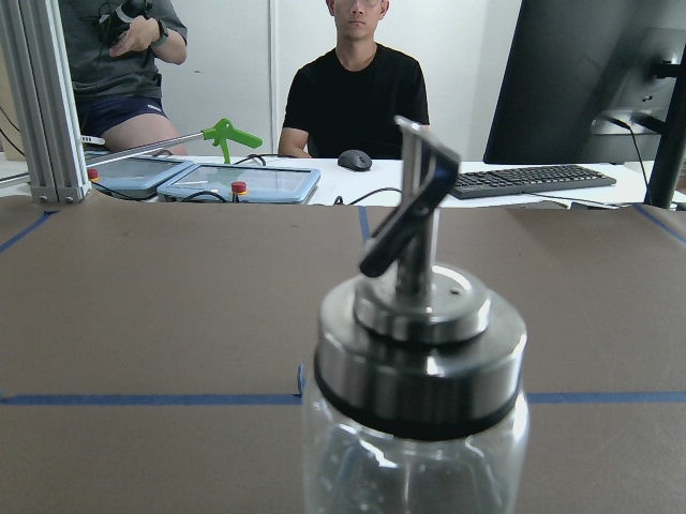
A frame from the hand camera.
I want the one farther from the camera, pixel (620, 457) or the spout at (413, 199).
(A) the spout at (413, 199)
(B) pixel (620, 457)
(B) pixel (620, 457)

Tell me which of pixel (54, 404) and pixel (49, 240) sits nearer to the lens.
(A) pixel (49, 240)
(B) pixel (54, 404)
(B) pixel (54, 404)

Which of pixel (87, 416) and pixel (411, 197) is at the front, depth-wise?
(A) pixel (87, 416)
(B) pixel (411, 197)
(B) pixel (411, 197)

